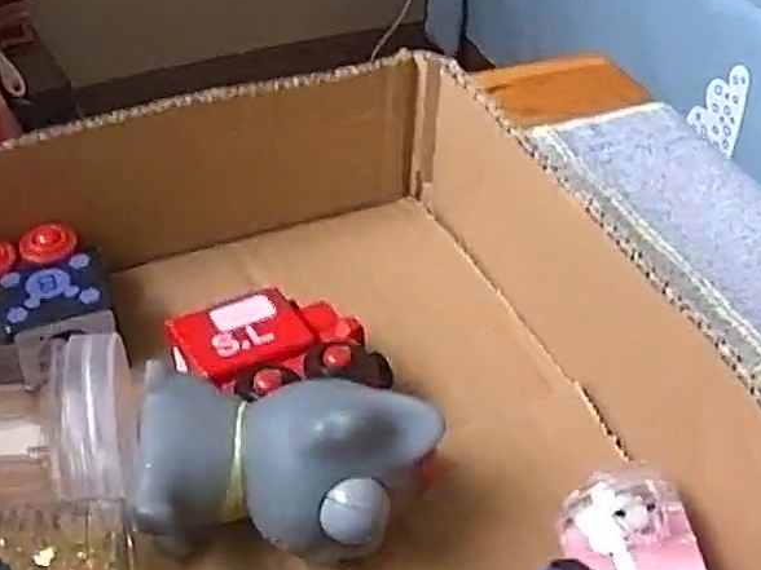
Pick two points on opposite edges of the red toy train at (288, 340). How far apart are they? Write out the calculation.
True size: about 5.5 cm
Opposite edges: (172, 351), (364, 334)
Size in the image = sqrt((364 - 172)^2 + (351 - 334)^2) = 193 px
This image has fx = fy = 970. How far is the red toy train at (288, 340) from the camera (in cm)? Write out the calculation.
Distance from the camera = focal length * true size / size in the image = 970 * 5.5 / 193 = 27.6 cm
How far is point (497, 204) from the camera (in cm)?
31.4
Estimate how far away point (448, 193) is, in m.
0.347
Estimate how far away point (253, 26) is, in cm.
142.7
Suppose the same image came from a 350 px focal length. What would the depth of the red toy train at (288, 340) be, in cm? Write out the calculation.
Distance from the camera = focal length * true size / size in the image = 350 * 5.5 / 193 = 10.0 cm
